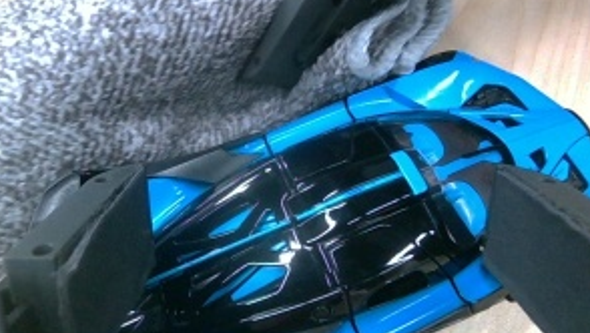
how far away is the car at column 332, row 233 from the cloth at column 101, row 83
Somewhere around 6.6 cm.
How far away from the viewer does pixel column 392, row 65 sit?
About 11.7 cm.
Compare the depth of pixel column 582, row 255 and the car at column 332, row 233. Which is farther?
The car at column 332, row 233 is further away.
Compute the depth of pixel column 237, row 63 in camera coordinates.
The camera is 11.9 cm from pixel column 237, row 63.
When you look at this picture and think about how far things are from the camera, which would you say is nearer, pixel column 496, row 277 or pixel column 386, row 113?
That's pixel column 496, row 277.
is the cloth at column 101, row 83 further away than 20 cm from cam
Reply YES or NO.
NO
